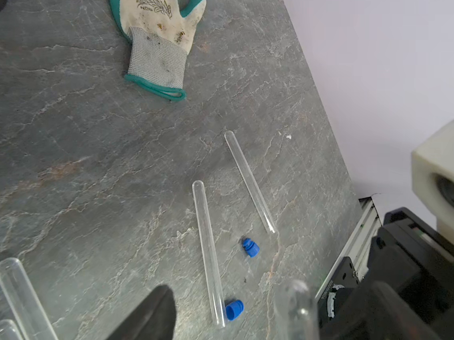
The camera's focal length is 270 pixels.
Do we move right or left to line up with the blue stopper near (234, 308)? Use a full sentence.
From the hand's current position, the blue stopper near (234, 308) is to the left.
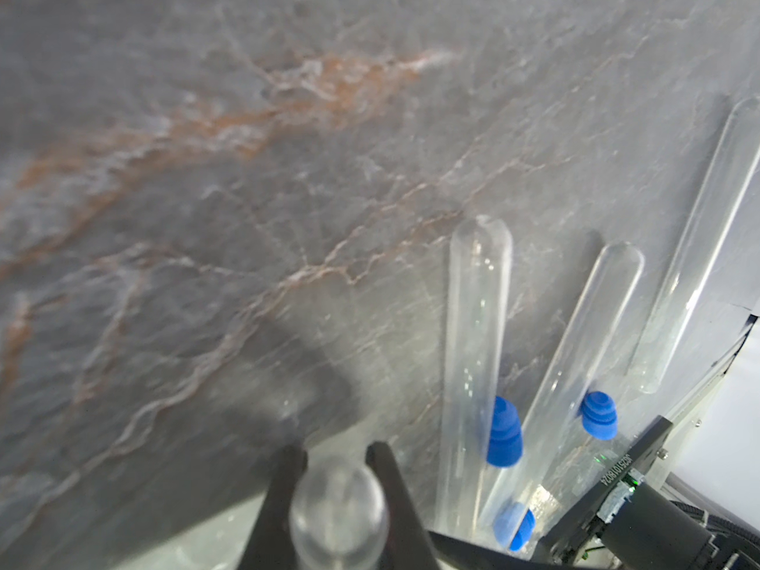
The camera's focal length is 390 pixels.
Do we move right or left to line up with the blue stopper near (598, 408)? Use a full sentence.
From the hand's current position, the blue stopper near (598, 408) is to the right.
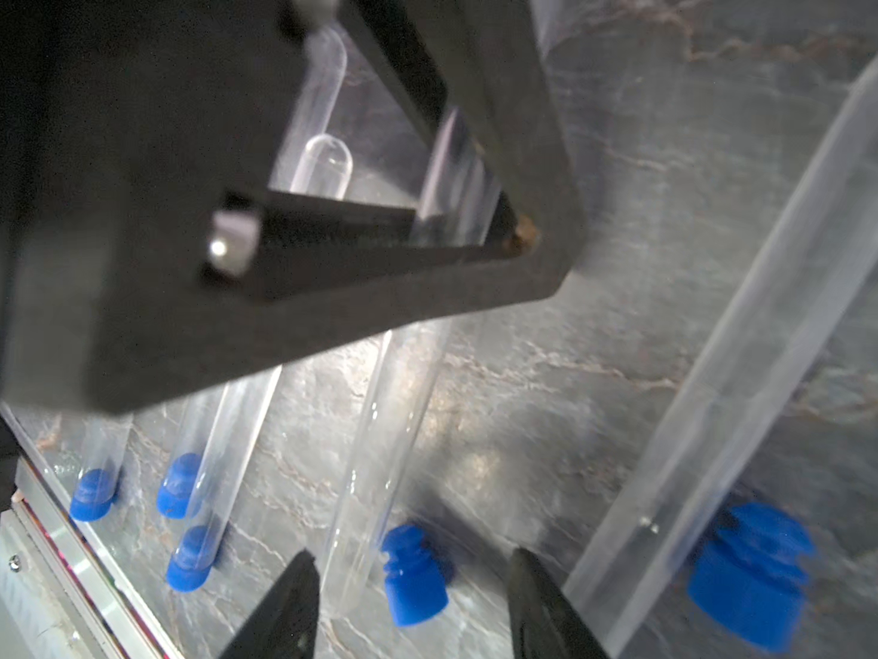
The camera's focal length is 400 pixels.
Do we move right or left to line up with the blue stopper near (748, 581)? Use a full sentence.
From the hand's current position, the blue stopper near (748, 581) is to the right.
